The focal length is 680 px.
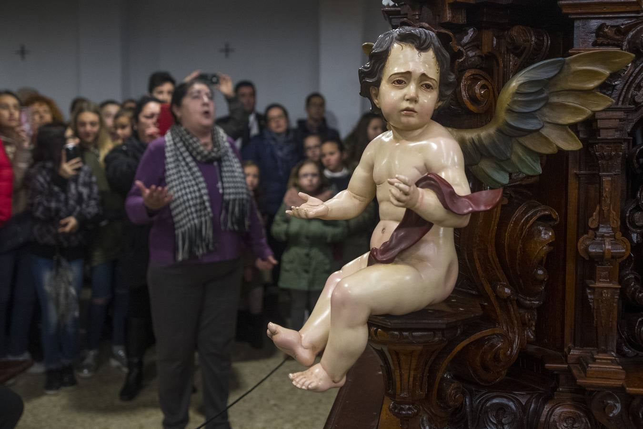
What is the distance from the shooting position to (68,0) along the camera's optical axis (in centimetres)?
760

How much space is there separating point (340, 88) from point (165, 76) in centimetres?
258

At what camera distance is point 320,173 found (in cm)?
389

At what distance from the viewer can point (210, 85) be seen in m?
3.08

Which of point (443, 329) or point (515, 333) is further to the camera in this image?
point (515, 333)

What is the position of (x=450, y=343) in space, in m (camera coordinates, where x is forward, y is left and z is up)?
(1.52, -0.29, -0.29)

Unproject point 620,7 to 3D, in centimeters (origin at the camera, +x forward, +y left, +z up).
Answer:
(149, -65, 45)

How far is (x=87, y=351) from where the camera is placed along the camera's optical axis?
13.7ft

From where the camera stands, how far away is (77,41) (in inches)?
301

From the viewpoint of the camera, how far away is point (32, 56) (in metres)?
7.80

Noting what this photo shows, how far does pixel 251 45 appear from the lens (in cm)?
768

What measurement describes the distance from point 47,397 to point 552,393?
3.01 meters

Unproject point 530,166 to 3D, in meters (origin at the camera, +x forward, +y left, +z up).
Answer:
(1.42, -0.43, 0.10)

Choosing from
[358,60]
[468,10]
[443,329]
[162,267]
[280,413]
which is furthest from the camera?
[358,60]

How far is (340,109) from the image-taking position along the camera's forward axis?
670cm

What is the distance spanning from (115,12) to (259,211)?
403 centimetres

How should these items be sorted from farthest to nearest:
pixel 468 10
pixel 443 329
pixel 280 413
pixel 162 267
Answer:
pixel 280 413 > pixel 162 267 > pixel 468 10 > pixel 443 329

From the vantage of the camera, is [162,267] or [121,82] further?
[121,82]

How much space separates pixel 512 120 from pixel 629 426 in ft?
2.55

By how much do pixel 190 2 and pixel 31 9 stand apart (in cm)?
181

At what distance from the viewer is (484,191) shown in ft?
4.20

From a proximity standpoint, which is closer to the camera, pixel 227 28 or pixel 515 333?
pixel 515 333

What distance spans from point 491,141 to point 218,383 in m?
2.00
